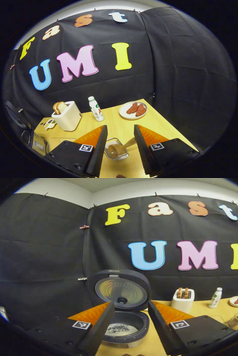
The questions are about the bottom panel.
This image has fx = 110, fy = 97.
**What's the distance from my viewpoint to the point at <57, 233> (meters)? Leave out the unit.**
0.878

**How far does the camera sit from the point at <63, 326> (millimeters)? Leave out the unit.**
71

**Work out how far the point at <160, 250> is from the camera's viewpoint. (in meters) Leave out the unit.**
0.794

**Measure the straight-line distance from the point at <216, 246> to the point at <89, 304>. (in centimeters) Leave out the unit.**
155.8

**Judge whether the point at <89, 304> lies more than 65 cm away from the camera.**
yep

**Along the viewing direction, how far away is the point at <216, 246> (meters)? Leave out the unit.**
0.542

